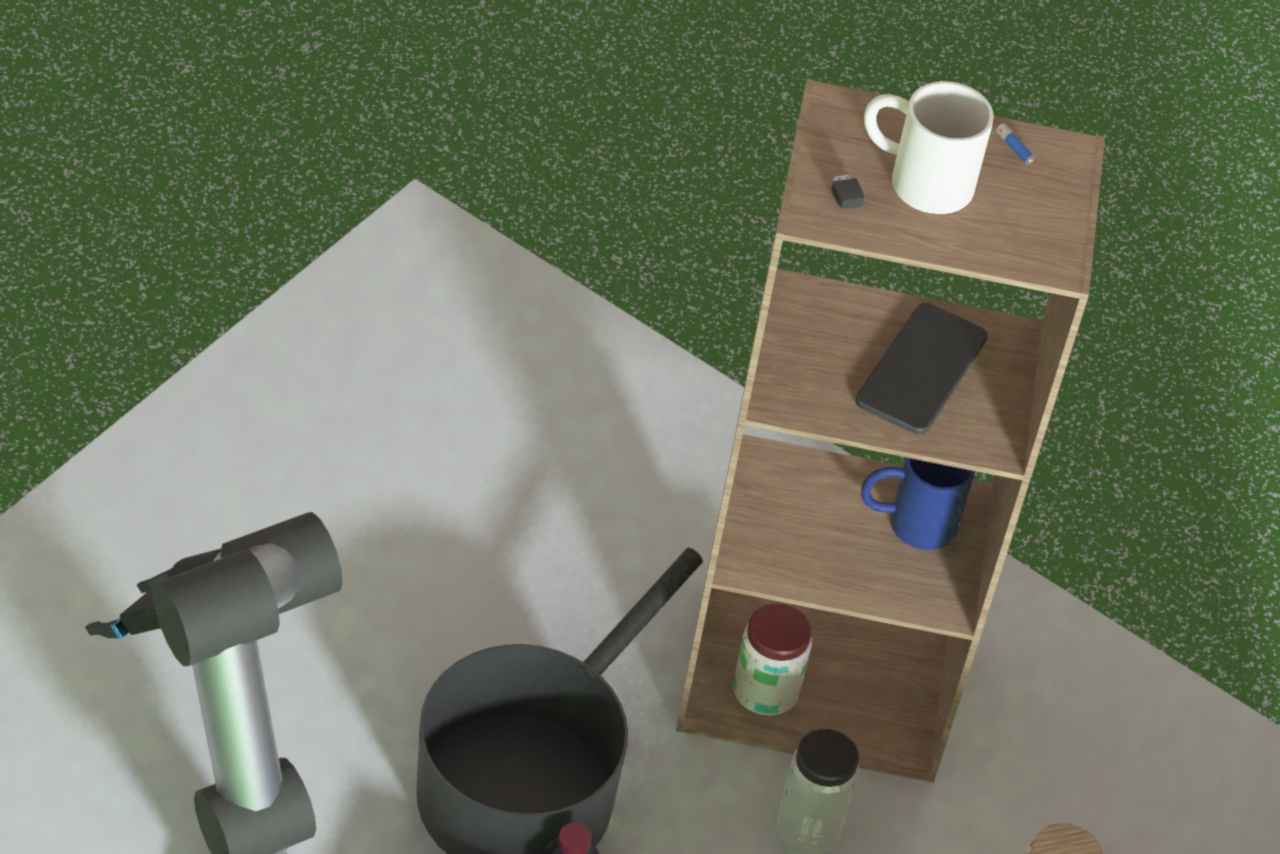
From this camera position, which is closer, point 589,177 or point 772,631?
point 772,631

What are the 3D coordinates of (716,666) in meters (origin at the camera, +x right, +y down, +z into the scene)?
(0.078, 0.245, 3.224)

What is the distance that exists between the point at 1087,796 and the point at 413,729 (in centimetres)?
68.0

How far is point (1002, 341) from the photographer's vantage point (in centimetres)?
290.5

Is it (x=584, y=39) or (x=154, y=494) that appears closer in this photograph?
(x=154, y=494)

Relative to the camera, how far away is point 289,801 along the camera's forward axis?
2.842 meters

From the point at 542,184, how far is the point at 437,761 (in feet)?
5.356

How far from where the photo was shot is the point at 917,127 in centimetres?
260.8

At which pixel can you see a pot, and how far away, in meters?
(529, 739), 3.143 meters

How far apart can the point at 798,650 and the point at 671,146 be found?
169.0 cm

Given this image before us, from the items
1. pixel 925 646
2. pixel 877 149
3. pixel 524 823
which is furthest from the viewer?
pixel 925 646

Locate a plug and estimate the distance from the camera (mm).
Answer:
[847, 192], 2650 mm

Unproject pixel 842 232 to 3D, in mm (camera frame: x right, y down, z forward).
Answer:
(169, -162, 2637)

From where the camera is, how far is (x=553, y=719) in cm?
315.5

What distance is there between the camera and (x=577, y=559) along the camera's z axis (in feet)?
10.834

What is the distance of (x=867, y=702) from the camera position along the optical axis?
3215 millimetres

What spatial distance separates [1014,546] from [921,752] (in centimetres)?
110.2

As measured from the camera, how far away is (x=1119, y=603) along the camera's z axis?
4204mm

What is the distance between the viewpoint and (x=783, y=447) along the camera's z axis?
122.39 inches
